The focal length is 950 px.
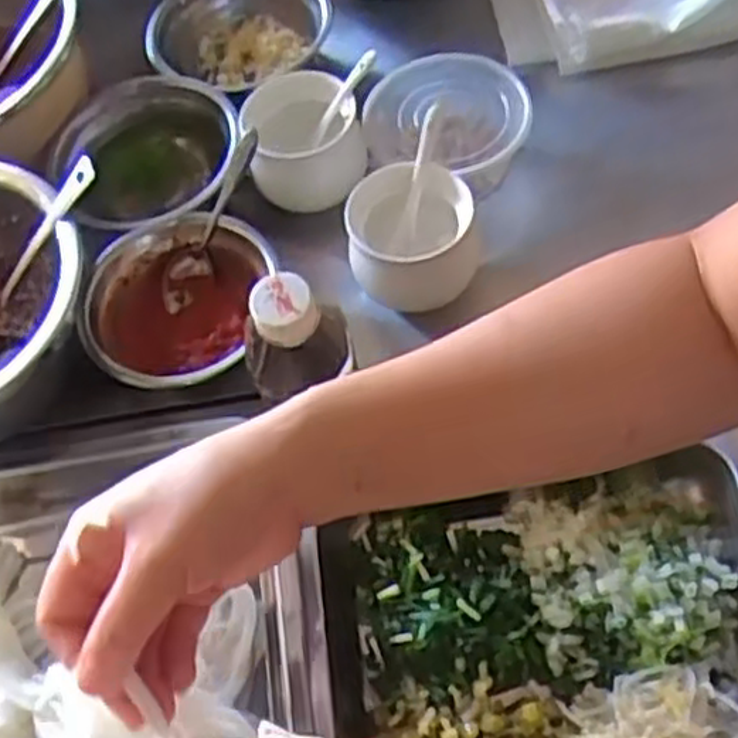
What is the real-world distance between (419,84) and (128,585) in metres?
0.48

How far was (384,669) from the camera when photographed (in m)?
0.54

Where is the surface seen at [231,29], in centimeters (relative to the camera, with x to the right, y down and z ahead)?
(-11.7, -28.9, 82.7)

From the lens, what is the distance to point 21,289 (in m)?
0.68

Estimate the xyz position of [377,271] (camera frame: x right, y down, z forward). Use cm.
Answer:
(0.5, -6.2, 61.1)

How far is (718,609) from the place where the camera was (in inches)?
20.67

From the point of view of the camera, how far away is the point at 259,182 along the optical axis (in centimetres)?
68.5

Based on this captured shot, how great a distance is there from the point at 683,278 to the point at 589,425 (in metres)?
0.07

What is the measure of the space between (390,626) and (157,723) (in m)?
0.19

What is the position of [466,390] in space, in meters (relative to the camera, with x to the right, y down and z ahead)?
(0.039, 0.009, 0.386)

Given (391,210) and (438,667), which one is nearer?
(438,667)

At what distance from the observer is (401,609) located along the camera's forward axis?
0.54 m

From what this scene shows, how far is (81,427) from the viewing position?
655mm

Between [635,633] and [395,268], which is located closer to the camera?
[635,633]

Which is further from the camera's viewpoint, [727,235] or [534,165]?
[534,165]

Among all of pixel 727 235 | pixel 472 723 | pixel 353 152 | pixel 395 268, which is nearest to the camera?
pixel 727 235

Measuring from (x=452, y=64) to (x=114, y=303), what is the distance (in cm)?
29.8

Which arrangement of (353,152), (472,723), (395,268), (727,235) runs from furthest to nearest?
(353,152)
(395,268)
(472,723)
(727,235)

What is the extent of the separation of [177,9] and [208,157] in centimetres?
13.5

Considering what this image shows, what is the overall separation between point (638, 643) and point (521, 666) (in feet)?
0.21

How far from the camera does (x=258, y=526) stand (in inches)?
14.37

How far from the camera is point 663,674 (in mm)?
510

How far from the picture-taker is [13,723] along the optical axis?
52.0 centimetres
